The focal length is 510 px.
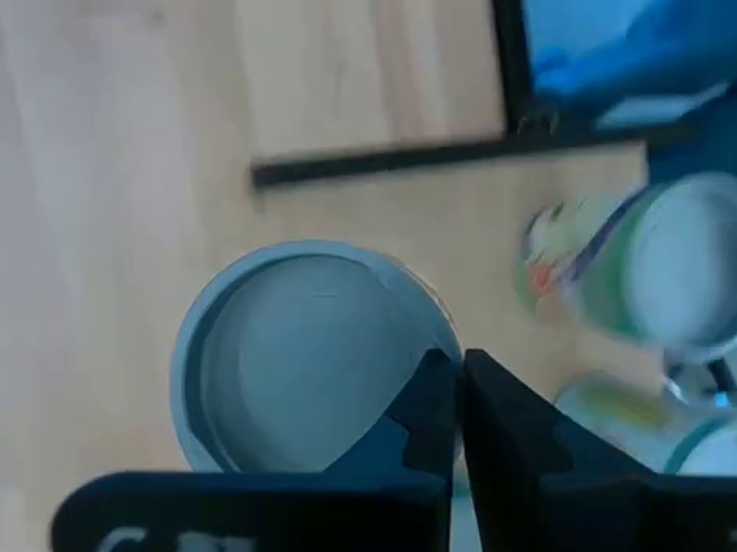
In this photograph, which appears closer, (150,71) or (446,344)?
(446,344)

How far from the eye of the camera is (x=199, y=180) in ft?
1.164

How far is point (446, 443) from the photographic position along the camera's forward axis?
0.065 m

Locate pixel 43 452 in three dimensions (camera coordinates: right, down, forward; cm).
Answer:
(-21.4, 11.7, 34.6)

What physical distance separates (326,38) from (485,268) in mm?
224

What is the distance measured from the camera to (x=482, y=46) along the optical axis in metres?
0.389

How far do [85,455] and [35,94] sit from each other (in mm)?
237

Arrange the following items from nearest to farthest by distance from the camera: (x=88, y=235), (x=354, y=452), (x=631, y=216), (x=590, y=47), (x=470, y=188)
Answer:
1. (x=354, y=452)
2. (x=631, y=216)
3. (x=470, y=188)
4. (x=88, y=235)
5. (x=590, y=47)

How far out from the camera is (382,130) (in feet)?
1.238

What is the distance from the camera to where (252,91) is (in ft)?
1.174

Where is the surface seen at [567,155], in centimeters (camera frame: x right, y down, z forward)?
(9.9, -6.0, 24.6)

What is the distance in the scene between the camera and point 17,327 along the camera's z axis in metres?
0.339

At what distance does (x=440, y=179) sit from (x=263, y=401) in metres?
0.150

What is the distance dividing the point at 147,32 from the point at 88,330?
7.90 inches

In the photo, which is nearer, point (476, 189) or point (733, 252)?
point (733, 252)

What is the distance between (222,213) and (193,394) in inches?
10.30

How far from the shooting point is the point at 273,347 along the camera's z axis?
0.118 metres

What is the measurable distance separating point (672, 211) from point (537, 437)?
0.139 meters

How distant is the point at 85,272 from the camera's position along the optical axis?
34.4cm

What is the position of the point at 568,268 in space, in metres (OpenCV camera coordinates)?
(0.082, -0.003, 0.202)

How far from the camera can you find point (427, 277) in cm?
23.7

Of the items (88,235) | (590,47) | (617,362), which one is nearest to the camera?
(617,362)

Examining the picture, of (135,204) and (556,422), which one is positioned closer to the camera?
(556,422)
